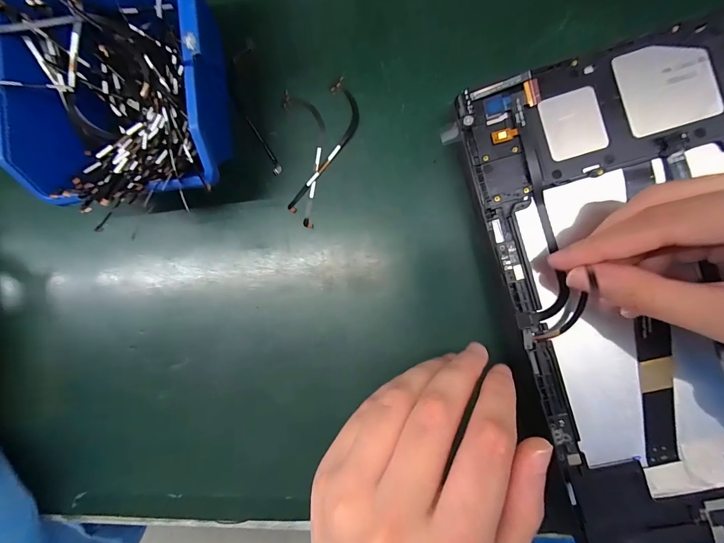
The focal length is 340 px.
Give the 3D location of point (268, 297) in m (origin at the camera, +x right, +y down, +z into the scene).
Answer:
(-0.062, 0.017, 0.225)

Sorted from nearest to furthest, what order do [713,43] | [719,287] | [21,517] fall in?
[719,287], [713,43], [21,517]

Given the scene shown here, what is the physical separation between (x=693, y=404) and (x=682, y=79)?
15.6 centimetres

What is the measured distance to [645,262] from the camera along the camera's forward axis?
0.16 meters

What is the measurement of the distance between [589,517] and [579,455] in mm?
31

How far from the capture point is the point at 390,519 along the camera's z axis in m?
0.11

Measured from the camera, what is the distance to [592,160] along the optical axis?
0.17 metres

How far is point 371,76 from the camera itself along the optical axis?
0.21m

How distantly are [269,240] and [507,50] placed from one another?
0.18 m

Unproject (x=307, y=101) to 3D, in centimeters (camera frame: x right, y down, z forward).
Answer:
(-3.5, -10.8, 21.8)

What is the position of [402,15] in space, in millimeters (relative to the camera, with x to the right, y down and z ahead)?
(25, -158, 213)

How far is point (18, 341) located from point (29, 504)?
0.11 metres

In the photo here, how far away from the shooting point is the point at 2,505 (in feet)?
0.71

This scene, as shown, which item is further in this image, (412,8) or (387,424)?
(412,8)

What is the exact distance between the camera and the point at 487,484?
0.11 metres

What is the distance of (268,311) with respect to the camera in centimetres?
22.8

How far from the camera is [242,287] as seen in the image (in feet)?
0.74

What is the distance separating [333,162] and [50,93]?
166mm

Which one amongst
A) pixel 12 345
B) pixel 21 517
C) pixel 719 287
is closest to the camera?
pixel 719 287

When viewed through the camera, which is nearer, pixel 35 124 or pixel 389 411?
pixel 389 411

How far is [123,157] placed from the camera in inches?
7.32

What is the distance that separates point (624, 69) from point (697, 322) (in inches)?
4.91

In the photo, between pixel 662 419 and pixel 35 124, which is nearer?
pixel 662 419
